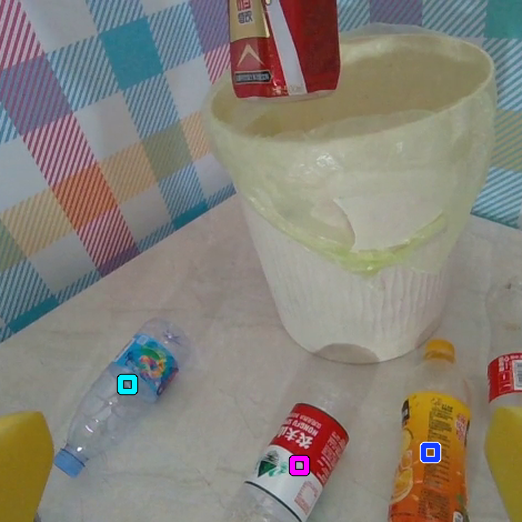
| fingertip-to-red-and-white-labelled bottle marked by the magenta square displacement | right by 1.3 inches; down by 10.0 inches; forward by 7.8 inches |
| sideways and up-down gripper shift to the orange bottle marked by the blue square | right by 5.6 inches; down by 9.1 inches |
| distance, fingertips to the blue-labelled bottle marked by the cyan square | 17.4 inches |
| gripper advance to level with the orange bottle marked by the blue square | 7.7 inches |
